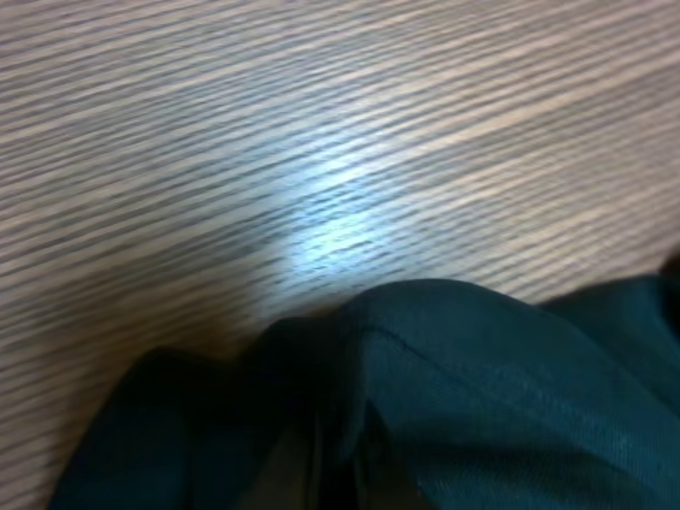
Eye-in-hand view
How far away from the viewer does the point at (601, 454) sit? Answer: 148 millimeters
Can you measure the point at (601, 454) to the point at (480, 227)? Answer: 83 millimeters
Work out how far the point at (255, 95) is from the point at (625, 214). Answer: 139 millimeters
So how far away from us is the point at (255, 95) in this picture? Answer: 145 millimeters
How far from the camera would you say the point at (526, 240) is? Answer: 161 millimeters
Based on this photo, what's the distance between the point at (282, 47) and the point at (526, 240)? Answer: 105 millimeters
